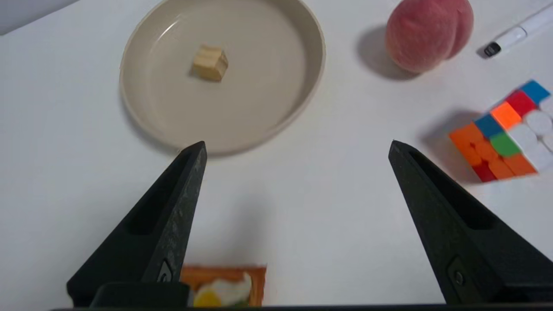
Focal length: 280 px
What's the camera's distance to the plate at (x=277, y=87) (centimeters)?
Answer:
30.5
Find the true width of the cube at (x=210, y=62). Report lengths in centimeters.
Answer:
3.9
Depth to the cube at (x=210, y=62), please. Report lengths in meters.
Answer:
0.293
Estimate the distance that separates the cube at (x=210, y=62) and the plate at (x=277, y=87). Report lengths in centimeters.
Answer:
7.5
